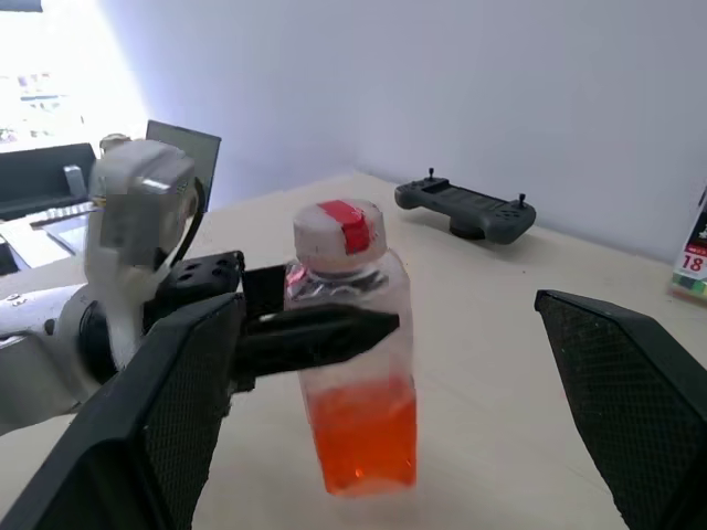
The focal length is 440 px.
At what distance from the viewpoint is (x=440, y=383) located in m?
0.383

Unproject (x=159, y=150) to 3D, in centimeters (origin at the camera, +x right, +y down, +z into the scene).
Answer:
(-7.5, -4.5, 17.0)

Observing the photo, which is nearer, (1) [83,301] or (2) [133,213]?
(2) [133,213]

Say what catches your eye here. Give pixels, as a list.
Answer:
- orange-red drink (363, 432)

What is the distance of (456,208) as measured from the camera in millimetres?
621

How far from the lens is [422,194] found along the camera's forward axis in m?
0.664

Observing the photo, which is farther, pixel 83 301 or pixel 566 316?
pixel 83 301

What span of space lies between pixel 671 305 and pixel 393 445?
1.395 ft

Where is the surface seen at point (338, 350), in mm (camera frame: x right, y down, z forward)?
(-5, 35, 177)

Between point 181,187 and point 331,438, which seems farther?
point 331,438

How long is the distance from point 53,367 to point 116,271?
6.9 centimetres

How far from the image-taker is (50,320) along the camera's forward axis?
0.643 ft

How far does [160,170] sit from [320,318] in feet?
0.276

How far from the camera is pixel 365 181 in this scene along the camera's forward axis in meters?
0.873

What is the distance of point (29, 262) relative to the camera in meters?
0.934

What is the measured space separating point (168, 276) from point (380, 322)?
10.8 centimetres

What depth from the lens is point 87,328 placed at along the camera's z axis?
0.194 m

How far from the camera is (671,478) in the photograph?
6.2cm
